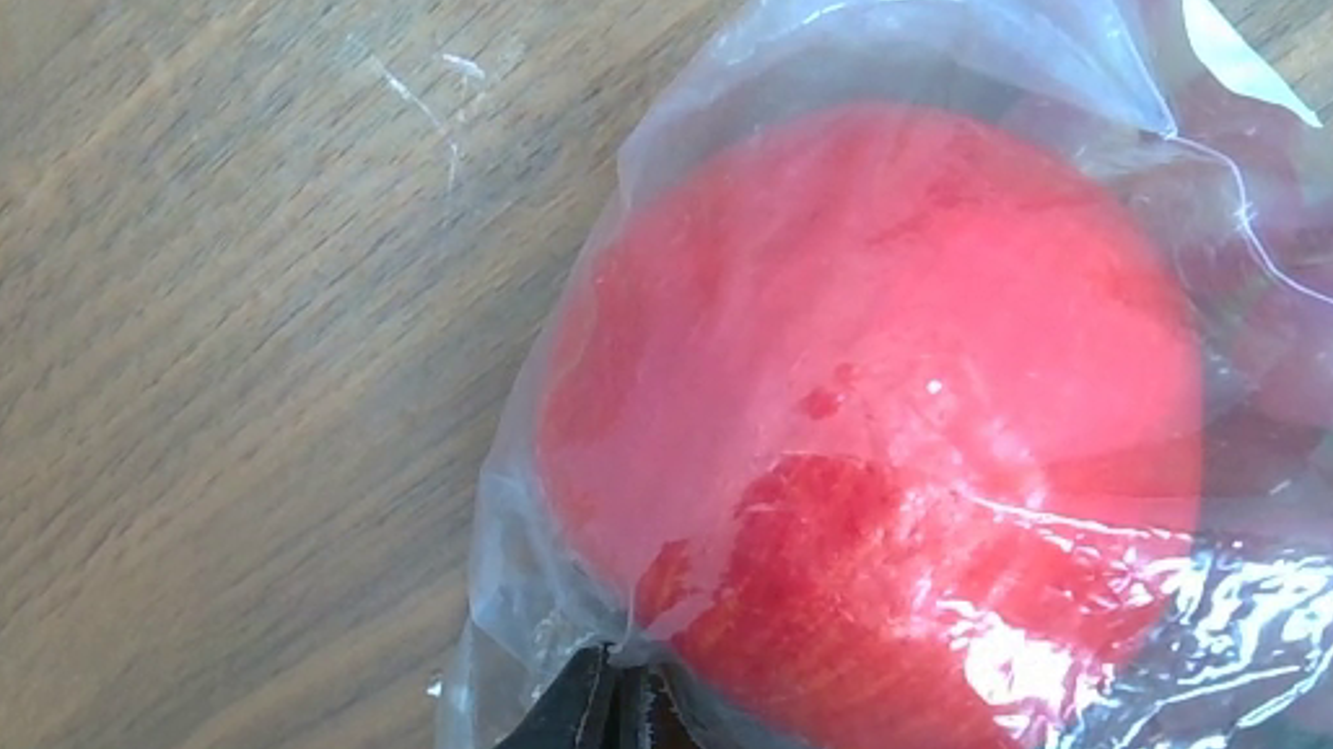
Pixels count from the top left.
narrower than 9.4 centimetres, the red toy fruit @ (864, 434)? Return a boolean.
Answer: True
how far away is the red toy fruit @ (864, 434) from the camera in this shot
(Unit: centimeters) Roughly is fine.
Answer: About 10 centimetres.
